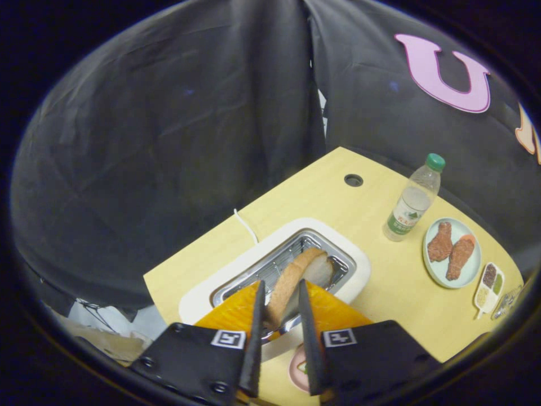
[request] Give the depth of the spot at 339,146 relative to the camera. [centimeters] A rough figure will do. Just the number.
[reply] 64
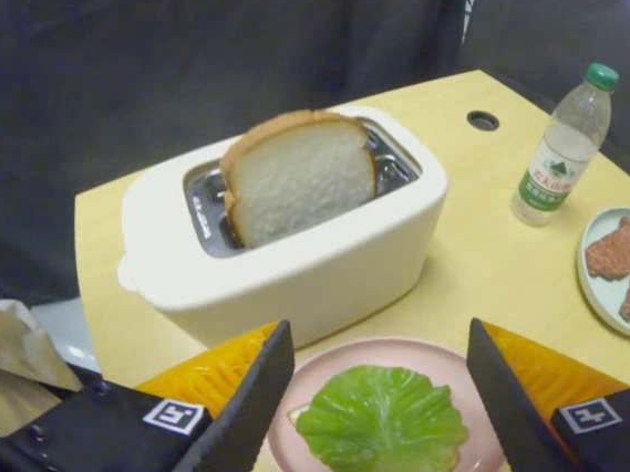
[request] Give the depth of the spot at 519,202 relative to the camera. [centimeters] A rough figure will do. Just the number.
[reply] 37
